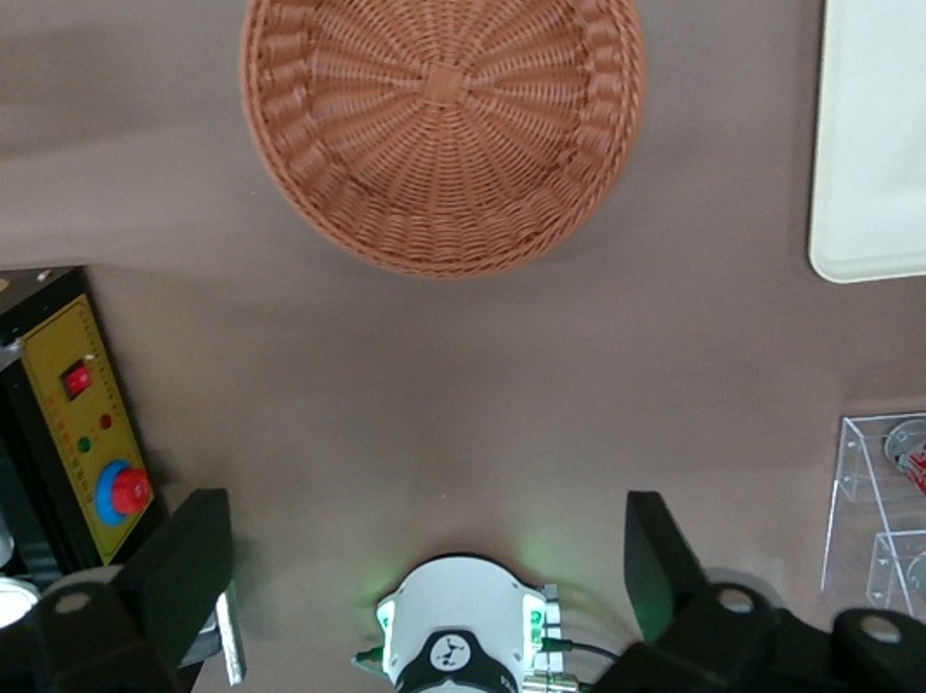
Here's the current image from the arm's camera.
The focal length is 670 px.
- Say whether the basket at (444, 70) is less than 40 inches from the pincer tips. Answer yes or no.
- yes
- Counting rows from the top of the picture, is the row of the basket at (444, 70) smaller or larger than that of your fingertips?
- smaller
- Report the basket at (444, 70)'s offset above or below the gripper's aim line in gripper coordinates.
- up: 6.2 inches
